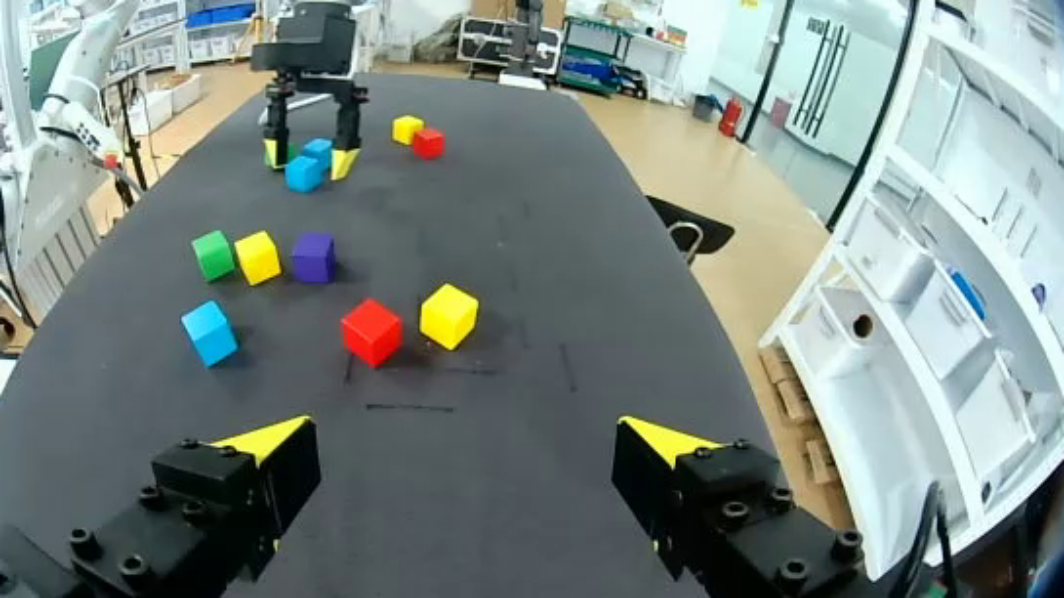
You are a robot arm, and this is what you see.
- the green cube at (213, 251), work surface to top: 3 centimeters.
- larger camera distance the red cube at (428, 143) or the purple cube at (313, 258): The red cube.
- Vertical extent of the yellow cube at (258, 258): 3 centimeters.
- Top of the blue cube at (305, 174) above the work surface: 3 centimeters.
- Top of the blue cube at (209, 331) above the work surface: 3 centimeters.
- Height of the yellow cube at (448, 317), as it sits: 3 centimeters.
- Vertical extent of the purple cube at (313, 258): 3 centimeters.
